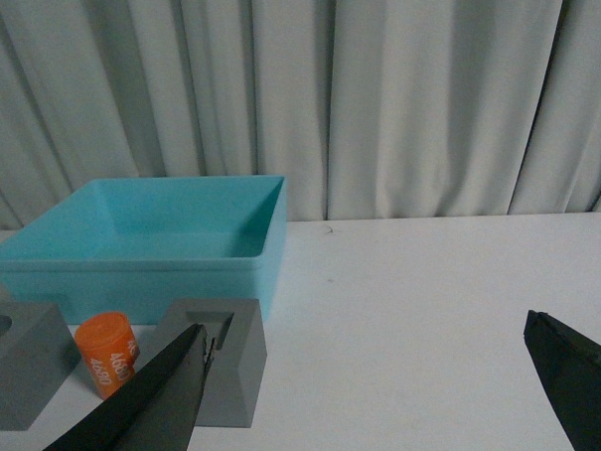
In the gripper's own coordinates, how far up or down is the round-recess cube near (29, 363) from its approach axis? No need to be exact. It's 0.22 m down in the gripper's frame.
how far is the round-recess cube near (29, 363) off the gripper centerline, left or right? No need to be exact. My estimate is 0.28 m to the left.
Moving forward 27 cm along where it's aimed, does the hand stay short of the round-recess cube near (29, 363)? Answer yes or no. no
